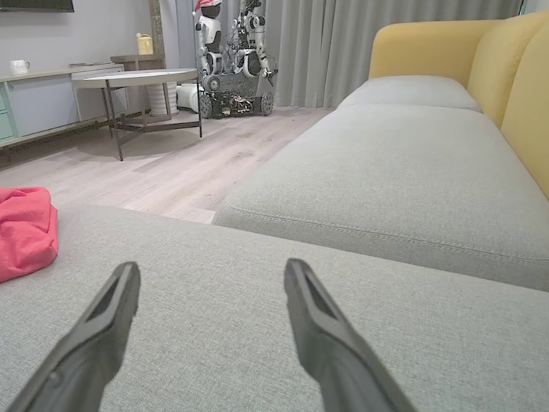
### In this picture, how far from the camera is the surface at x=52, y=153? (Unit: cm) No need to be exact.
229 cm

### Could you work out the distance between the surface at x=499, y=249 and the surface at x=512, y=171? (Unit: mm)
328 mm

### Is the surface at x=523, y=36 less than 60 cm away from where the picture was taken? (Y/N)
N

